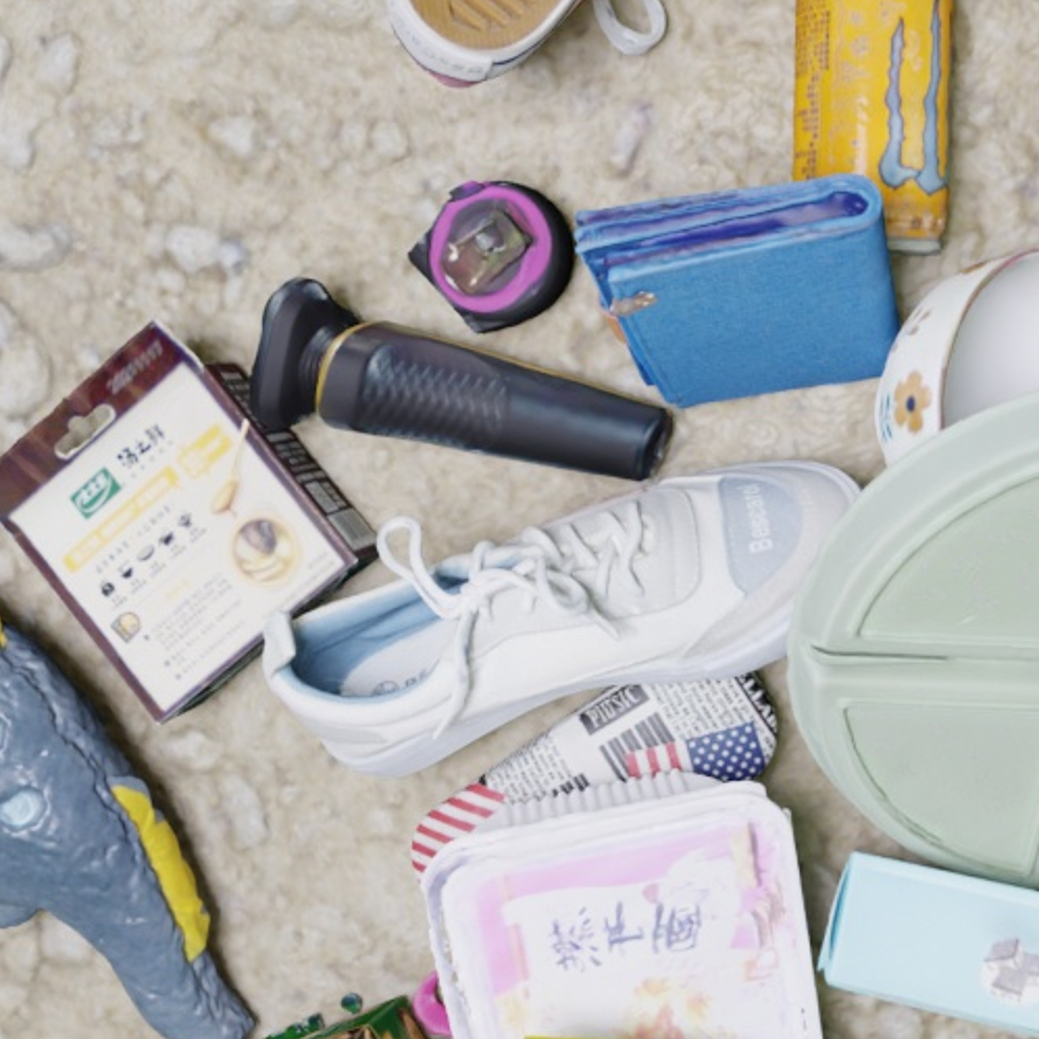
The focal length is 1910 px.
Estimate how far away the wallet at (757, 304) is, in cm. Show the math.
Opposite edges: (598, 302), (890, 259)
True size across the view ≈ 10.7 cm
Size in pixels = √((890 - 598)² + (302 - 259)²) = 295 px
Distance = focal length × true size / size in pixels = 1910 × 10.7 / 295 = 69.3 cm
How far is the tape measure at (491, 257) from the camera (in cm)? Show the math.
Opposite edges: (451, 190), (554, 303)
True size across the view ≈ 6.0 cm
Size in pixels = √((554 - 451)² + (303 - 190)²) = 153 px
Distance = focal length × true size / size in pixels = 1910 × 6.0 / 153 = 74.9 cm
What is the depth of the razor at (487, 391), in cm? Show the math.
Opposite edges: (255, 357), (671, 416)
True size across the view ≈ 16.7 cm
Size in pixels = √((671 - 255)² + (416 - 357)²) = 420 px
Distance = focal length × true size / size in pixels = 1910 × 16.7 / 420 = 75.9 cm
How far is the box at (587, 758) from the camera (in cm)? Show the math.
Opposite edges: (418, 822), (778, 719)
True size across the view ≈ 15.1 cm
Size in pixels = √((778 - 418)² + (822 - 719)²) = 374 px
Distance = focal length × true size / size in pixels = 1910 × 15.1 / 374 = 77.1 cm
